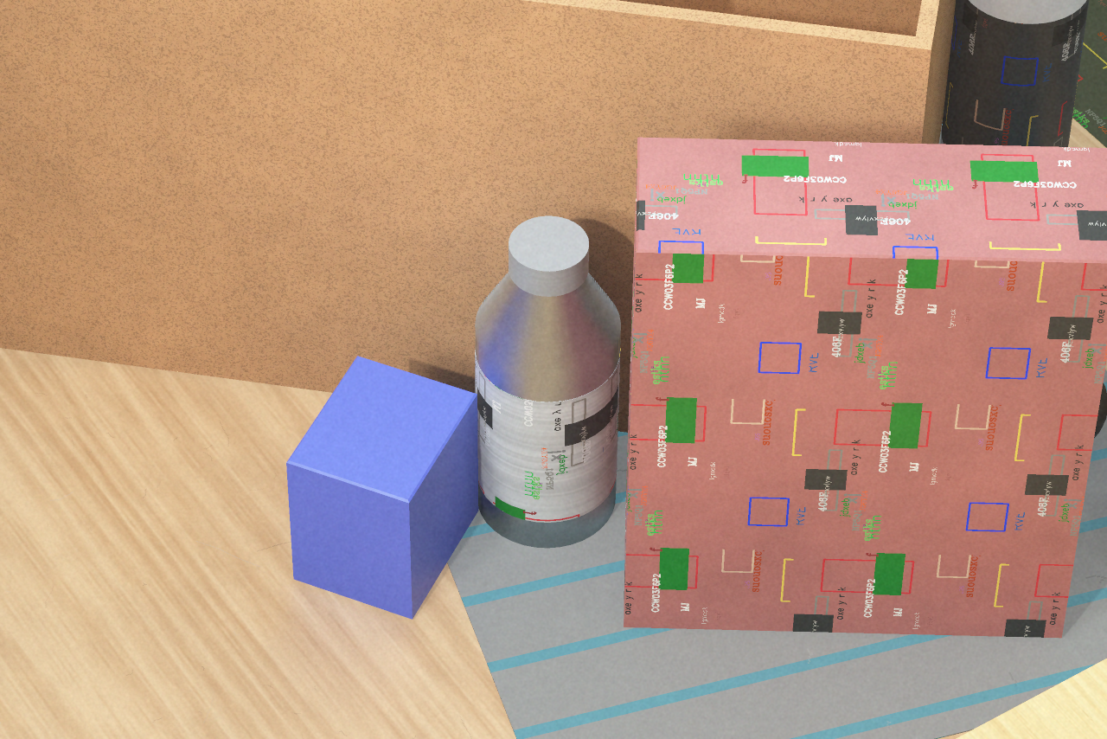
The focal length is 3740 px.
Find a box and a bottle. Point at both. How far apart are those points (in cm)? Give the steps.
Box: at (861, 384), depth: about 134.3 cm
Bottle: at (547, 391), depth: about 140.7 cm
Difference in the image plane: about 11.3 cm
Depth difference = 140.7 - 134.3 = 6.4 cm
Straight-line distance = sqrt(difference in the image plane^2 + depth difference^2) = sqrt(11.3^2 + 6.4^2) = 13.0 cm
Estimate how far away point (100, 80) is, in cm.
142.9
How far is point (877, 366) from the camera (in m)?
1.336
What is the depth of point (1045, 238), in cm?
130.4
